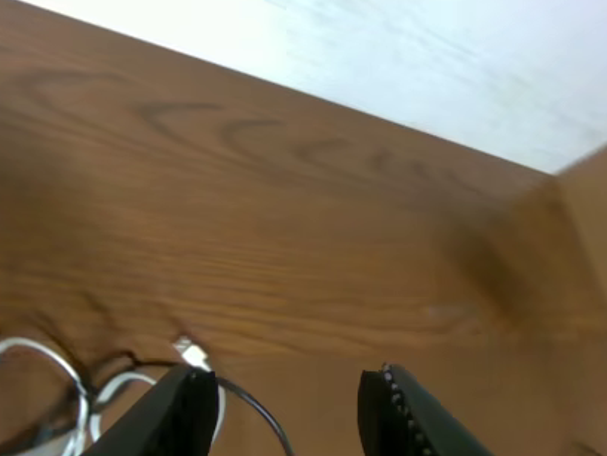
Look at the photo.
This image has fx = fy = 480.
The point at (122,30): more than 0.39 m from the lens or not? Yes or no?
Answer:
yes
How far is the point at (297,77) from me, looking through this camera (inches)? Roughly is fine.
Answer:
25
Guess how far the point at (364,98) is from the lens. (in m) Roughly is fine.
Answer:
0.69
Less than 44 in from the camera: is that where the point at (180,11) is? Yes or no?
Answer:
yes
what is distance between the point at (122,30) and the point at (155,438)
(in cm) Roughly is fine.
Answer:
53
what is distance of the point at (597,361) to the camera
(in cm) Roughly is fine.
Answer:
80
